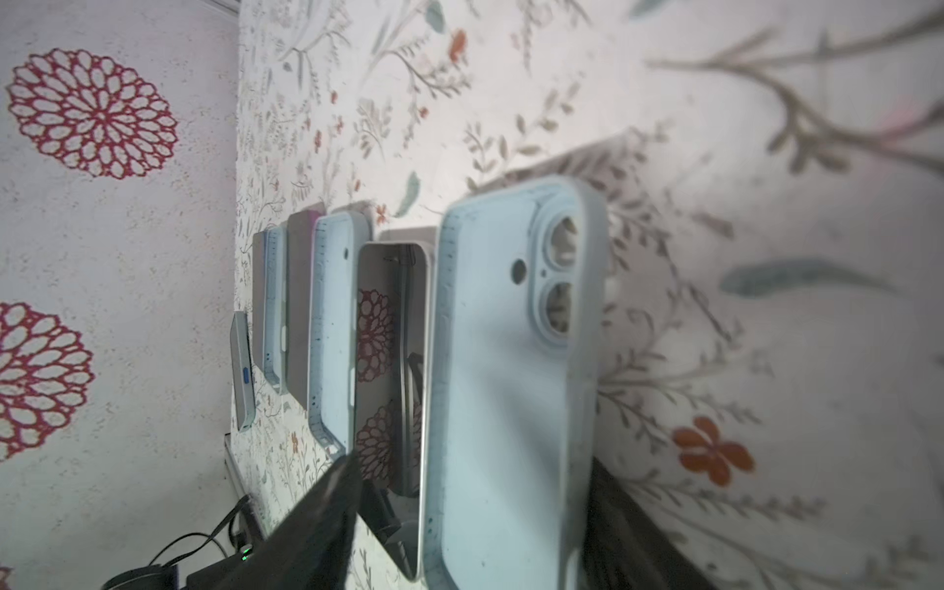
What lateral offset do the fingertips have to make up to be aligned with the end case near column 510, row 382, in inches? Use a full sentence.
Laterally, the end case near column 510, row 382 lies away from the gripper tips by 0.6 inches right.
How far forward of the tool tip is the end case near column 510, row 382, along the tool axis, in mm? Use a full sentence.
Moving straight along its axis, the tool tip reaches the level of the end case near column 510, row 382 after 25 millimetres.
